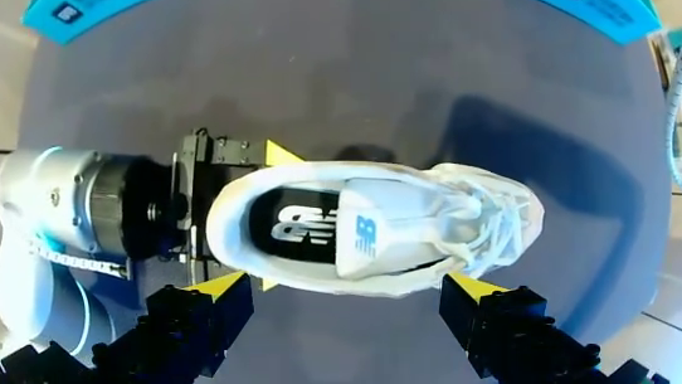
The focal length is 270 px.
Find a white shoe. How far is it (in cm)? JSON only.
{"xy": [339, 228], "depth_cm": 15.9}
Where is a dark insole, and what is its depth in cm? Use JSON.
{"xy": [292, 222], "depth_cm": 20.6}
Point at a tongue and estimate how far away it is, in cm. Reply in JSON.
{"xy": [386, 232], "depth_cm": 16.4}
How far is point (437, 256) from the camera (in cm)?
17.4
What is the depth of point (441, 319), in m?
0.257
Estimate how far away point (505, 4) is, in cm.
25.4
